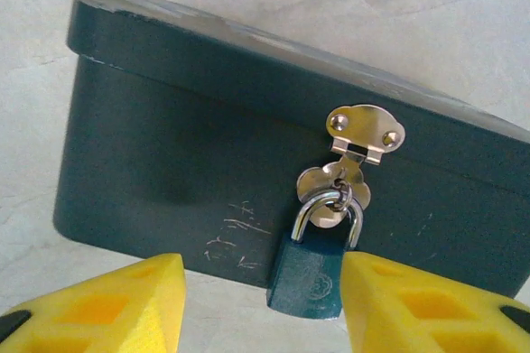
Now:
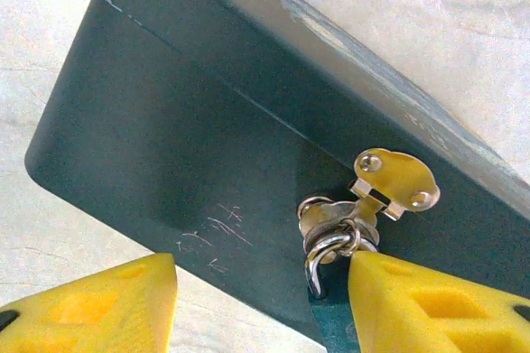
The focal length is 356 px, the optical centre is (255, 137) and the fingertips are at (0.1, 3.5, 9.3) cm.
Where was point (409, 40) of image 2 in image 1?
[355, 40]
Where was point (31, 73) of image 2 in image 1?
[48, 196]
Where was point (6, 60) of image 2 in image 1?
[24, 192]
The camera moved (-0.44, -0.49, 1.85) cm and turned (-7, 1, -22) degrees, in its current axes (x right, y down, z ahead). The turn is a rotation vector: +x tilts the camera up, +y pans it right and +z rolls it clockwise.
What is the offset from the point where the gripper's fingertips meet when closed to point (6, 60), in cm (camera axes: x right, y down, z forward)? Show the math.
In image 1: (24, 192)
Lens distortion: small
Corrected for the turn = (24, 192) rotated by (7, -1, 22) degrees = (19, 57)
Shift in x = 19 - 6 = 13 px
Pixels from centre = 19 - 255 = -236 px
Depth = (focal length · move right - pixels from centre · move ahead) / shift = (356 · (-0.44) - (-236) · 1.85) / 13 = (-156.64 - (-436.6)) / 13 = 279.96 / 13 = 21.5 cm
Right of the camera ≈ -15.2 cm
Down from the camera ≈ -4.7 cm
Offset = (right, down, depth) - fingertips = (-15.2, -4.7, 21.5) - (0.1, 3.5, 9.3) = (-15.3, -8.2, 12.2) cm
Between the fingers? no
